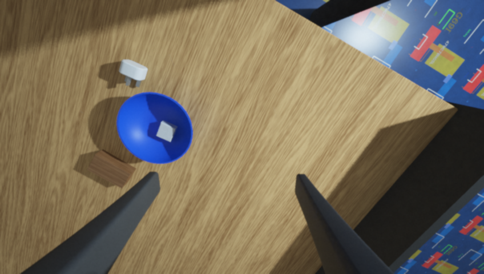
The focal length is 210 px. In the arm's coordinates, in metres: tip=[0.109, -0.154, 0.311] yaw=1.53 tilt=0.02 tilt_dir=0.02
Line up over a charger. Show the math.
Charger: at (132, 71)
Spot straight below the gripper: (238, 98)
Gap right in the picture ≈ -0.189 m
Gap up in the picture ≈ 0.052 m
Picture right, in the arm's axes = (cos(yaw), sin(yaw)) = (cos(1.53), sin(1.53)) = (0.041, 0.999)
Picture up, in the arm's axes = (-sin(yaw), cos(yaw)) = (-0.999, 0.041)
Move = gap right * picture right + gap up * picture up = -0.189 * (0.041, 0.999) + 0.052 * (-0.999, 0.041) = (-0.060, -0.187) m
Target = tip + move = (0.109, -0.154) + (-0.060, -0.187) = (0.049, -0.341) m
Distance to move = sqrt((-0.060)^2 + (-0.187)^2) = 0.196 m
Lined up before the move (within 0.02 m)? 0.196 >= 0.02, so no
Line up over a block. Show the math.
Block: at (166, 130)
Spot straight below the gripper: (238, 98)
Gap right in the picture ≈ -0.146 m
Gap up in the picture ≈ -0.064 m
Picture right, in the arm's axes = (cos(yaw), sin(yaw)) = (cos(1.53), sin(1.53)) = (0.041, 0.999)
Picture up, in the arm's axes = (-sin(yaw), cos(yaw)) = (-0.999, 0.041)
Move = gap right * picture right + gap up * picture up = -0.146 * (0.041, 0.999) + (-0.064) * (-0.999, 0.041) = (0.058, -0.148) m
Target = tip + move = (0.109, -0.154) + (0.058, -0.148) = (0.167, -0.302) m
Distance to move = sqrt(0.058^2 + (-0.148)^2) = 0.159 m
Lined up before the move (within 0.02 m)? 0.159 >= 0.02, so no
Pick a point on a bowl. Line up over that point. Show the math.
Bowl: at (146, 125)
Spot straight below the gripper: (238, 98)
Gap right in the picture ≈ -0.194 m
Gap up in the picture ≈ -0.058 m
Picture right, in the arm's axes = (cos(yaw), sin(yaw)) = (cos(1.53), sin(1.53)) = (0.041, 0.999)
Picture up, in the arm's axes = (-sin(yaw), cos(yaw)) = (-0.999, 0.041)
Move = gap right * picture right + gap up * picture up = -0.194 * (0.041, 0.999) + (-0.058) * (-0.999, 0.041) = (0.050, -0.196) m
Target = tip + move = (0.109, -0.154) + (0.050, -0.196) = (0.159, -0.350) m
Distance to move = sqrt(0.050^2 + (-0.196)^2) = 0.202 m
Lined up before the move (within 0.02 m)? 0.202 >= 0.02, so no
